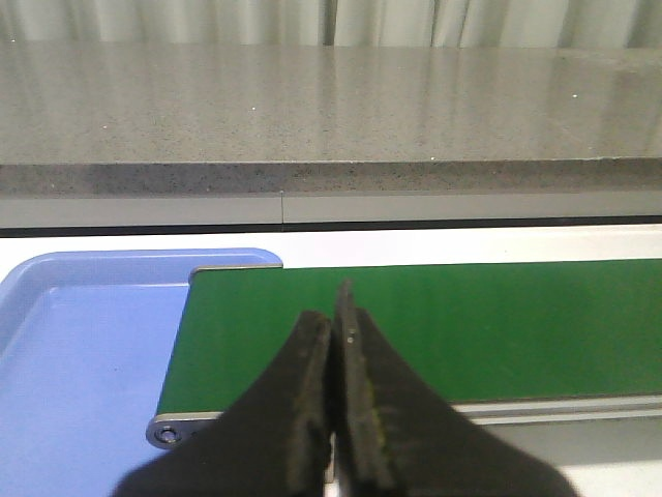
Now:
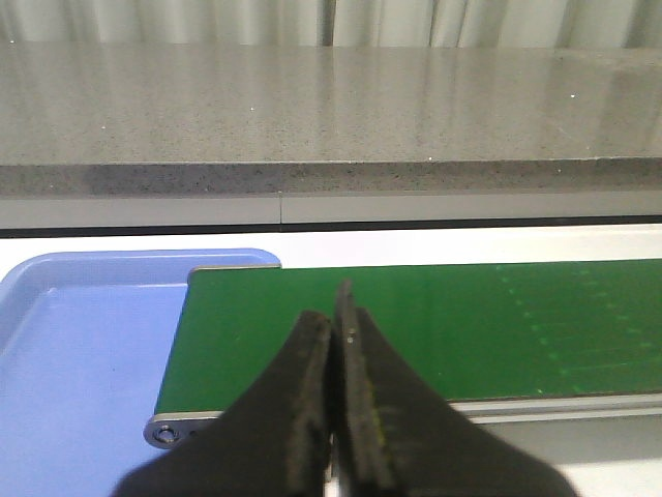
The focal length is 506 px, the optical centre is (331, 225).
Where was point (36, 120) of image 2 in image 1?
[37, 119]
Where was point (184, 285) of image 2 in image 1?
[186, 285]
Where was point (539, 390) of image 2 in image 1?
[542, 392]
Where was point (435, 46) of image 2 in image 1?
[437, 46]
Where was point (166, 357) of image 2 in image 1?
[167, 357]
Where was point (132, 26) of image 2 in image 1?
[134, 25]
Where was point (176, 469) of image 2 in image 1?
on the gripper
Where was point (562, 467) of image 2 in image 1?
[563, 468]
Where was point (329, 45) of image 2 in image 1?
[330, 44]
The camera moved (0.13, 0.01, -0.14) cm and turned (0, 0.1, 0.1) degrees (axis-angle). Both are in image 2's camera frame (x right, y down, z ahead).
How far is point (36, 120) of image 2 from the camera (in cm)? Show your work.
Same point in image 1: (37, 119)
Lens distortion: small
With the camera's turn undone = (37, 119) rotated by (0, -0.1, -0.1) degrees = (36, 119)
Parallax in y = 119 - 120 = -1 px, too small to triangulate
Depth by eye: about 67.2 cm
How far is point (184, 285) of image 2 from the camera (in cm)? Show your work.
Same point in image 1: (186, 285)
Lens distortion: small
With the camera's turn undone = (186, 285) rotated by (0, -0.1, -0.1) degrees = (185, 285)
Parallax in x = 185 - 184 = 1 px, too small to triangulate
Depth by eye: about 52.4 cm
